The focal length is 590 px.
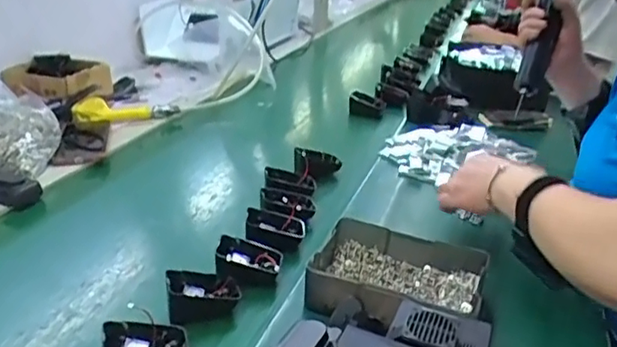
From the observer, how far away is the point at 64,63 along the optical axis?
1131mm

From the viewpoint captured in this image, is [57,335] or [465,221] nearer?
[57,335]

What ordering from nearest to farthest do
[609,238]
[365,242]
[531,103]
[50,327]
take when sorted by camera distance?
[609,238], [50,327], [365,242], [531,103]

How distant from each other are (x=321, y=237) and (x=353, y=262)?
22.8 cm

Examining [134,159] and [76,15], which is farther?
[76,15]

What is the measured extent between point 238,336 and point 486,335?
22.9 cm

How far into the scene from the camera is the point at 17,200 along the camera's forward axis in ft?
2.511

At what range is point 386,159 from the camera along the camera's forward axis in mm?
942

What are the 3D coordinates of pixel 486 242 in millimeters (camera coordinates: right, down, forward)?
(232, 91, 766)

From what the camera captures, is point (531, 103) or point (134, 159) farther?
point (134, 159)

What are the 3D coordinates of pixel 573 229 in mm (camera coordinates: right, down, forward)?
(230, 49, 510)

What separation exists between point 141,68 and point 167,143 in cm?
37.6

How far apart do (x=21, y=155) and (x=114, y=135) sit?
0.231 meters

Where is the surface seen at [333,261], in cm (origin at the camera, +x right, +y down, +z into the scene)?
(2.6, 9.3, 61.7)

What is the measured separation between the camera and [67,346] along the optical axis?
20.54 inches

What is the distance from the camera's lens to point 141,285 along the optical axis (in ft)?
2.028

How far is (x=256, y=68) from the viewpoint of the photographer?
1.265m

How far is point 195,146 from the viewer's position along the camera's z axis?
1138mm

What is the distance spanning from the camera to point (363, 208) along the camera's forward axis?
0.870 m

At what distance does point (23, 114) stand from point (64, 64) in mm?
259

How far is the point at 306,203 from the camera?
29.28 inches

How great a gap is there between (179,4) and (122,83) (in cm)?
50.3

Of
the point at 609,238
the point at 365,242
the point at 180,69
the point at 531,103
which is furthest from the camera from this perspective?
the point at 180,69
